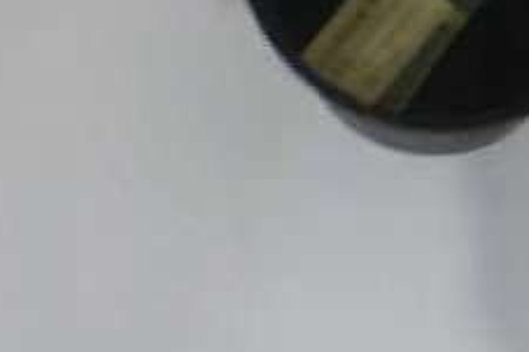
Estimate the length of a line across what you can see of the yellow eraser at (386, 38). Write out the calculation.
True size ≈ 2.5 cm
Endpoints: (343, 3), (428, 72)
Size in the image = √((428 − 343)² + (72 − 3)²) = 109 px
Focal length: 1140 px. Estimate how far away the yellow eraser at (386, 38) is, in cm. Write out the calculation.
Depth = focal length × true size ÷ size in the image = 1140 × 2.5 ÷ 109 = 26.1 cm
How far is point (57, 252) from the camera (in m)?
0.323
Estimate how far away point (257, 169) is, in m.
0.319
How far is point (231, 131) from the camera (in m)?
0.319
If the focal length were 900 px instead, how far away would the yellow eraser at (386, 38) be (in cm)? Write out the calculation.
Depth = focal length × true size ÷ size in the image = 900 × 2.5 ÷ 109 = 20.6 cm
